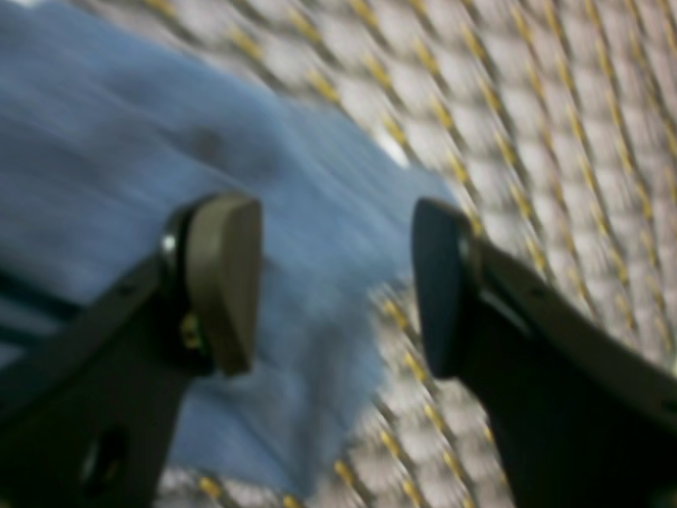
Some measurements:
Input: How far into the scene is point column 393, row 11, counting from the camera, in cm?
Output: 19.4 centimeters
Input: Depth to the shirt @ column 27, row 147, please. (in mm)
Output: 152 millimeters
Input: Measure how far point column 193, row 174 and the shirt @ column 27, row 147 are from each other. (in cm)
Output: 5.6 centimeters
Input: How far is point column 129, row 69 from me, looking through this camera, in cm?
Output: 16.1 centimeters
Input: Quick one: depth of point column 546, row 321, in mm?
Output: 70 millimeters
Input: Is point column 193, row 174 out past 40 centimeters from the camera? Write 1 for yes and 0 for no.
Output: 0
